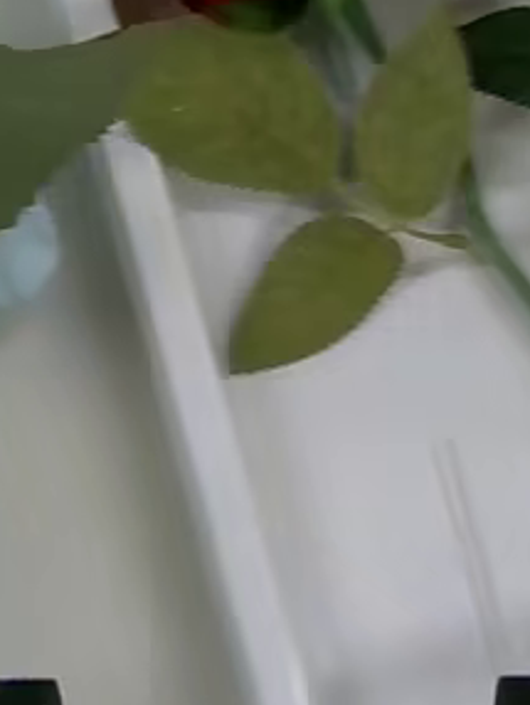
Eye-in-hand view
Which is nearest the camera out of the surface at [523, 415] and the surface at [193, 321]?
Looks like the surface at [193, 321].

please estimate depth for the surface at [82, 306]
That's 11.2 inches.

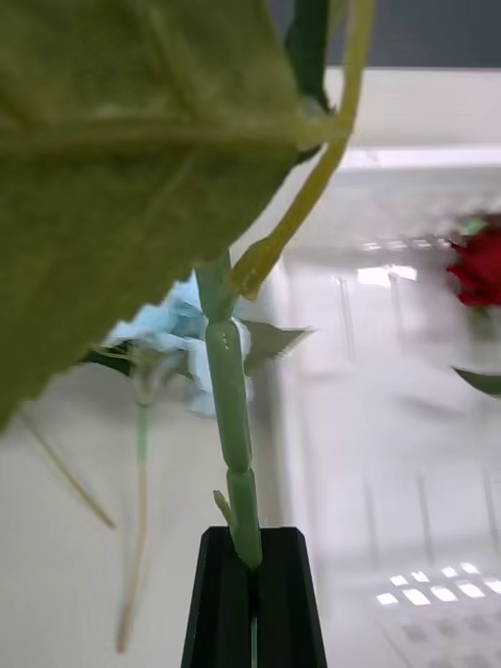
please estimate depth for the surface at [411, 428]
That's 14.0 inches.

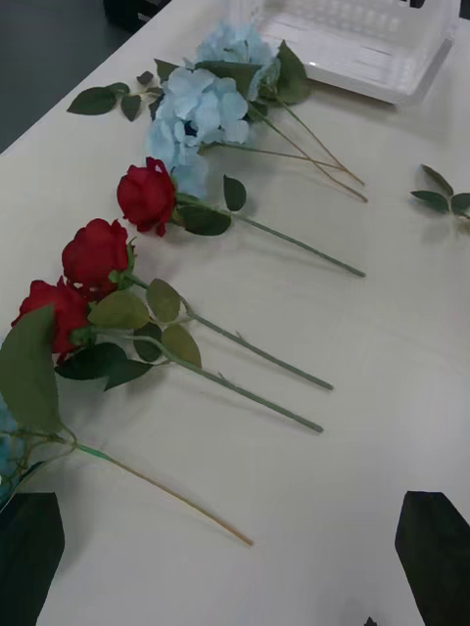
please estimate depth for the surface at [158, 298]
That's 15.1 inches.

